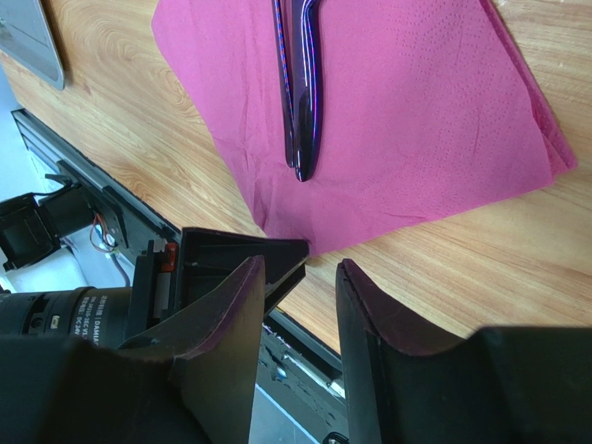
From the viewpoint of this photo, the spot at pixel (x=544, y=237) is 16 cm away.
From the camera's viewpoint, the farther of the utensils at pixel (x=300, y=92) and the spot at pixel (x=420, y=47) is the utensils at pixel (x=300, y=92).
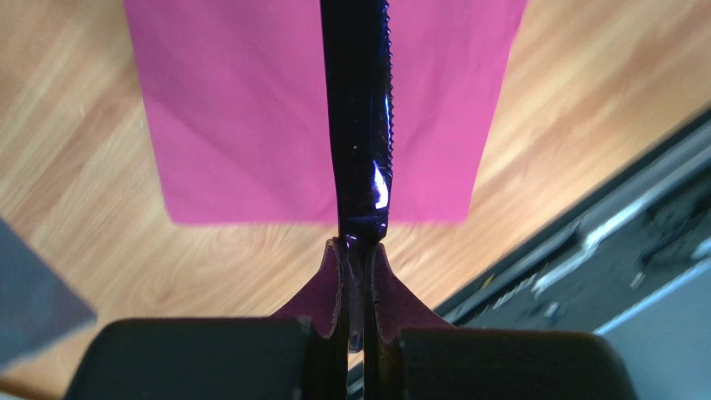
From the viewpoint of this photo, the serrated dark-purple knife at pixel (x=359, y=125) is 11 cm away.
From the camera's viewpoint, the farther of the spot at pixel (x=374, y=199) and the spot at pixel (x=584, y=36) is the spot at pixel (x=584, y=36).
